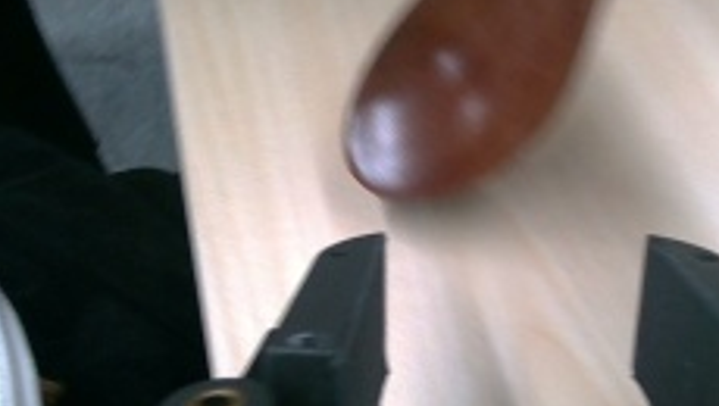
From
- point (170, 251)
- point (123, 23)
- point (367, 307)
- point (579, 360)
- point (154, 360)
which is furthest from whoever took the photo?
point (123, 23)

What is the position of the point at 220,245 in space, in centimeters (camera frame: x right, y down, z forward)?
(-3.4, 1.1, 17.4)

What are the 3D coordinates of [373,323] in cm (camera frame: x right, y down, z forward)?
(0.2, 1.5, 8.7)

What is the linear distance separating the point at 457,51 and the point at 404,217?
0.04 metres

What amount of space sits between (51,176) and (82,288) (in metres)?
0.06

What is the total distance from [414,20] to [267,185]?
2.31 inches

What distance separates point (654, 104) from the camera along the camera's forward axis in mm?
165

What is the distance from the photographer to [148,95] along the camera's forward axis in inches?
46.06

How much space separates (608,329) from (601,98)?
0.06 metres

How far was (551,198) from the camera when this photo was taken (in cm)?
15.8

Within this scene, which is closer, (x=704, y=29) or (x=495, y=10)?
(x=495, y=10)

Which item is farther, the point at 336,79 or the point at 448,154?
the point at 336,79

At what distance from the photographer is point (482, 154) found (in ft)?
0.47

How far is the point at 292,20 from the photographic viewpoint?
0.21m

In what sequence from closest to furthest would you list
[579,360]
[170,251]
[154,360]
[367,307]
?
[367,307] < [579,360] < [154,360] < [170,251]

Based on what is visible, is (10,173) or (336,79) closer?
(336,79)

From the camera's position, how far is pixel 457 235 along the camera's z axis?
6.25 inches

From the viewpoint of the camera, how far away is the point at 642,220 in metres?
0.15

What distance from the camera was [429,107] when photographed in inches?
5.80

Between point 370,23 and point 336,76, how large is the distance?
2.2 cm

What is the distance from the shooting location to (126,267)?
0.881ft

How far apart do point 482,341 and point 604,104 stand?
71 mm

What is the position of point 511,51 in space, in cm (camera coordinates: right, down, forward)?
(3.2, -3.1, 14.0)
